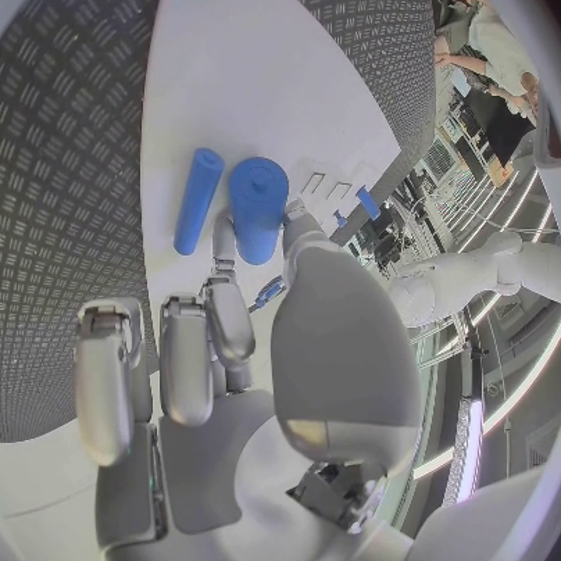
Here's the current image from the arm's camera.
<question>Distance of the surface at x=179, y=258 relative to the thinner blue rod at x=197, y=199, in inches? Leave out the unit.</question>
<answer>2.3</answer>
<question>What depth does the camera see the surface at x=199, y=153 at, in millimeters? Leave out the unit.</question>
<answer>67</answer>
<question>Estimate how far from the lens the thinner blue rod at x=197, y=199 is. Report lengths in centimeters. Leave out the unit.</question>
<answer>7.5</answer>
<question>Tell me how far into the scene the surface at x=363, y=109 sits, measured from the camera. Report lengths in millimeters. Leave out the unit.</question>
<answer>123</answer>
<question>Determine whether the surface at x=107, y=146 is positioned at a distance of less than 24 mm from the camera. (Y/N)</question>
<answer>N</answer>
